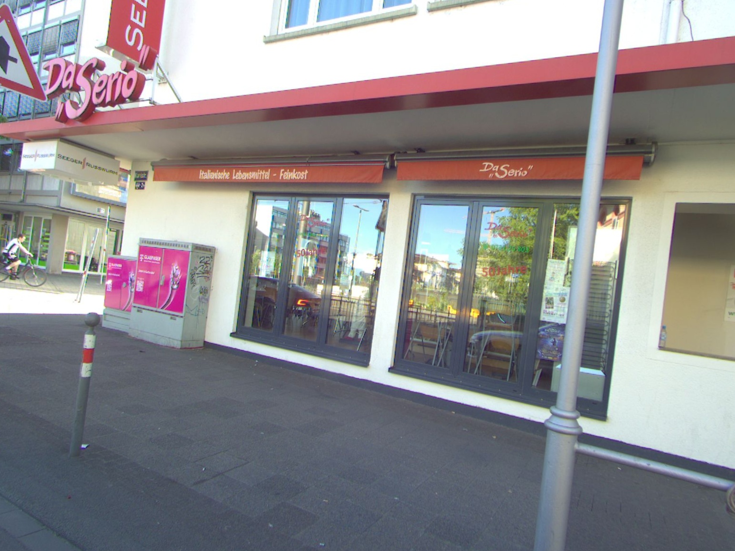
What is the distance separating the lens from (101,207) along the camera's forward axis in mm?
26304

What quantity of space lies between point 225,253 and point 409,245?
3.45 m

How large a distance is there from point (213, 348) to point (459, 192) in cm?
486

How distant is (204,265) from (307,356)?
2485 mm

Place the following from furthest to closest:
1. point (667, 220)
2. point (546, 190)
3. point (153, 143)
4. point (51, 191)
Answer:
point (51, 191) > point (153, 143) > point (546, 190) > point (667, 220)

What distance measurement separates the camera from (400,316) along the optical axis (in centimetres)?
649

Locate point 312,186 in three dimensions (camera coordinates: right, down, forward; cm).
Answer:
(-86, -132, 729)

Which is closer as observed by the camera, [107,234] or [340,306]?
[340,306]

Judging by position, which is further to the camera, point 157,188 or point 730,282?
point 157,188

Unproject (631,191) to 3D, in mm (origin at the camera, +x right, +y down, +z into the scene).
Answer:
(2900, -882, 5183)

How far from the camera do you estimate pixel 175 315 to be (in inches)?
308

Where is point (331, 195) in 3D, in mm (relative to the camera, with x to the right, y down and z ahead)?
(-554, -1172, 7166)

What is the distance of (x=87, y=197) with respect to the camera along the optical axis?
25.1 m

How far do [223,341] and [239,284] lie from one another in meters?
0.98

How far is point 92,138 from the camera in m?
8.28

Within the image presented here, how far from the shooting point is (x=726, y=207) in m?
4.85

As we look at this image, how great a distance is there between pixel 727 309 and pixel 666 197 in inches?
94.8

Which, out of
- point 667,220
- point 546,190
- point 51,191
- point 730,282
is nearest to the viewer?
point 667,220

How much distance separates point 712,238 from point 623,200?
2.24m

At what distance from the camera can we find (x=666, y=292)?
195 inches

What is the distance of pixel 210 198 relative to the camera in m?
8.42

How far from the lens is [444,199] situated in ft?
20.5

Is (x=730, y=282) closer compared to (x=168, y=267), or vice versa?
(x=730, y=282)
